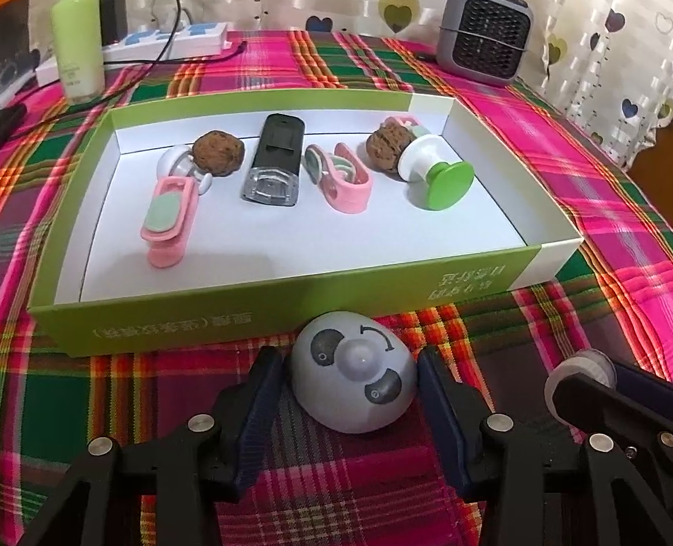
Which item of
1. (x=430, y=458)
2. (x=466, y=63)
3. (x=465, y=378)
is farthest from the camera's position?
(x=466, y=63)

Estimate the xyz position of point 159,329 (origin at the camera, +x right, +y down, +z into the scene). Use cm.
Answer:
(-6.2, 2.0, 11.1)

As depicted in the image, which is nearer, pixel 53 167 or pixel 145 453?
pixel 145 453

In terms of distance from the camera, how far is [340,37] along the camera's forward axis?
0.42m

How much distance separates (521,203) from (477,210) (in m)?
0.03

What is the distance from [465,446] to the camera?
0.07 meters

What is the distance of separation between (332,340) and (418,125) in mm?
169

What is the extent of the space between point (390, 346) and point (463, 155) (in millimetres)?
177

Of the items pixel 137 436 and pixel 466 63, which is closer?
pixel 137 436

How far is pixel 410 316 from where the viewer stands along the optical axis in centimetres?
14.8

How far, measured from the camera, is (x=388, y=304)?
13.8 cm

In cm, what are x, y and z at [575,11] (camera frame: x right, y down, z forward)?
(45.8, -50.7, 41.9)

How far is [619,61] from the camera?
0.53 metres

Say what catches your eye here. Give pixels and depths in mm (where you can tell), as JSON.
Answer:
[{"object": "white egg-shaped panda-face gadget", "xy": [353, 378], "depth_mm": 109}, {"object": "grey mini heater", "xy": [484, 30], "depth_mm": 325}, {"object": "green bottle", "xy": [75, 27]}, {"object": "green-and-white stamp", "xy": [435, 174], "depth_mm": 175}, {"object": "green box", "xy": [246, 316], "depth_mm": 118}]

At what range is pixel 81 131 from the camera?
0.21 meters

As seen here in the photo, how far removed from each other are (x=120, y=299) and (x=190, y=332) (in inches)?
1.17

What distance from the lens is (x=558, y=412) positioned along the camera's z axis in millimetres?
103

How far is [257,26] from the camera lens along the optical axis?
43.3 cm
